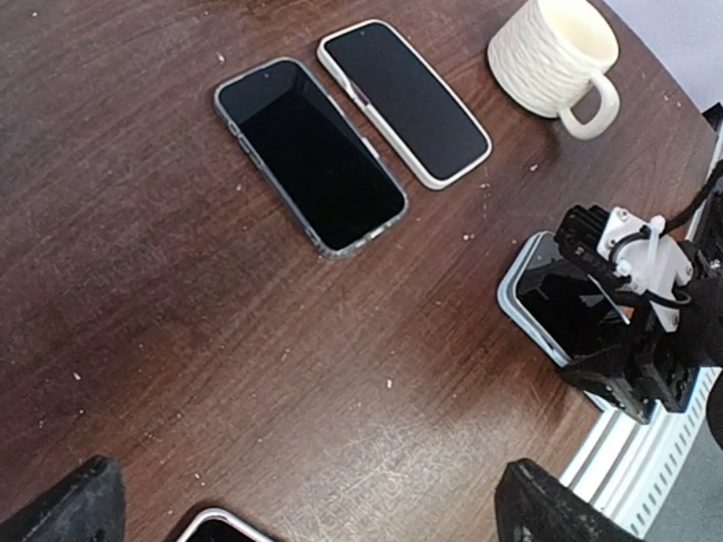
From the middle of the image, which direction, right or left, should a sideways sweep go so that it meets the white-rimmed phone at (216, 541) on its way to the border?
left
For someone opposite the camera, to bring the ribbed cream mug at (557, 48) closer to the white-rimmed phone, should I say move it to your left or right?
right
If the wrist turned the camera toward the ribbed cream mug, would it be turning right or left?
right
